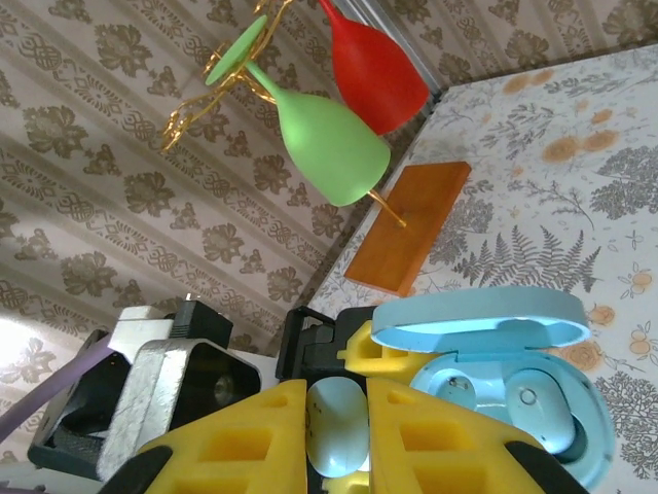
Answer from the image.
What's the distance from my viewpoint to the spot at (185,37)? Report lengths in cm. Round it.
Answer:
~58 cm
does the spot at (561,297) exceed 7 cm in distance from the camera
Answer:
Yes
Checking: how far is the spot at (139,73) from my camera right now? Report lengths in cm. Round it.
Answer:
~55 cm
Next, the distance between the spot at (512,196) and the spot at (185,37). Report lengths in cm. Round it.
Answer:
~50 cm
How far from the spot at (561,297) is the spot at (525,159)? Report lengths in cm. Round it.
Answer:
~47 cm
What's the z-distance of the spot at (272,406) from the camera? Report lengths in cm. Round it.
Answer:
~8 cm
